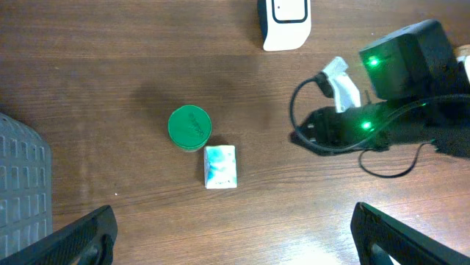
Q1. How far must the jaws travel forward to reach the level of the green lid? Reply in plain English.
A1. It's 260 mm.

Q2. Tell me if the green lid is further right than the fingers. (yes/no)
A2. no

